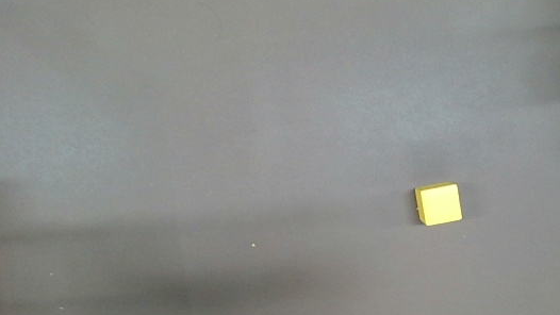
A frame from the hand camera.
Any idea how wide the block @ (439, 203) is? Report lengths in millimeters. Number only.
59

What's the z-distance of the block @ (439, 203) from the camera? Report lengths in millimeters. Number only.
544

